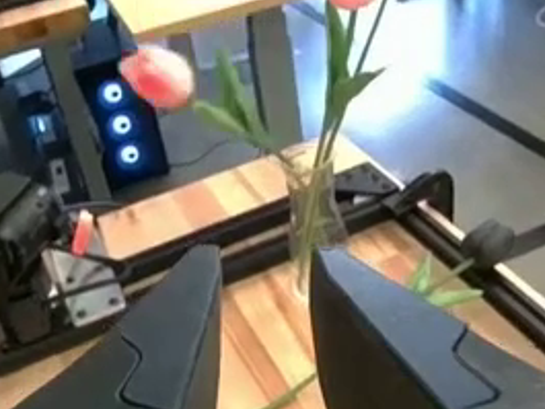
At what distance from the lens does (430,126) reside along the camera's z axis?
242.9 cm

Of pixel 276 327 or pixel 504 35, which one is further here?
pixel 504 35

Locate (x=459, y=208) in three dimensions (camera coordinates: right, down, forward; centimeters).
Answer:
(54.9, 0.9, 204.0)

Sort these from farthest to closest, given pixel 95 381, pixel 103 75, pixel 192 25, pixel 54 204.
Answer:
pixel 103 75 → pixel 192 25 → pixel 54 204 → pixel 95 381

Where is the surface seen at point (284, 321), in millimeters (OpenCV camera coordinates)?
(9, 102, 597)

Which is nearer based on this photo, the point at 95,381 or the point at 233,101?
the point at 95,381

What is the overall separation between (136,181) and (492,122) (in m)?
1.262

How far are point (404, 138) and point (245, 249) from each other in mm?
1822

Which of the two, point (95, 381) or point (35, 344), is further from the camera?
point (35, 344)

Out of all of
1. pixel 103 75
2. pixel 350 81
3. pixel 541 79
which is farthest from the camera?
pixel 541 79

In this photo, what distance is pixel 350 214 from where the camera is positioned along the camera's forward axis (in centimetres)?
68.1

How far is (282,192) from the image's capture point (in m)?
0.743

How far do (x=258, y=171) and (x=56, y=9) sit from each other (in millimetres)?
912

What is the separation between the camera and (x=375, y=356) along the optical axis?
0.260 ft

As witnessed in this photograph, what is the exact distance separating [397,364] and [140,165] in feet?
7.473

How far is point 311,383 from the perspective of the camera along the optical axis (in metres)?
0.541

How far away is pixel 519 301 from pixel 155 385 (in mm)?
552

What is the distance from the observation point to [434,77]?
107.66 inches

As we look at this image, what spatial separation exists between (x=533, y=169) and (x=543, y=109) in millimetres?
377

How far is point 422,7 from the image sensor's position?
3.347 metres

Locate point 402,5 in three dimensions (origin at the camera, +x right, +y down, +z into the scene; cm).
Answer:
(65.2, -101.6, 341.2)

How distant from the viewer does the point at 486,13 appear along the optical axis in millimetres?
3176

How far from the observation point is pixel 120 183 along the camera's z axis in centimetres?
230.0
